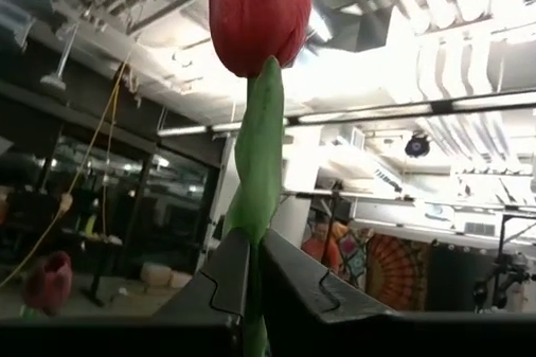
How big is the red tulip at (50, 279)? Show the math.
Physical span ≈ 4.4 cm
Edge pixels: (37, 308), (64, 253)
Span in pixels = √((64 − 37)² + (308 − 253)²) = 61 px
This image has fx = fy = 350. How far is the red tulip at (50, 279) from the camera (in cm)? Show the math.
Depth = focal length × physical span ÷ span in pixels = 350 × 4.4 ÷ 61 = 25.2 cm
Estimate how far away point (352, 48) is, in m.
2.294
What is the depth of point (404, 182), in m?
5.003
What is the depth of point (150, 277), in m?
5.092
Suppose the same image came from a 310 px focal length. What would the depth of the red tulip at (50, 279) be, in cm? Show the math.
Depth = focal length × physical span ÷ span in pixels = 310 × 4.4 ÷ 61 = 22.4 cm
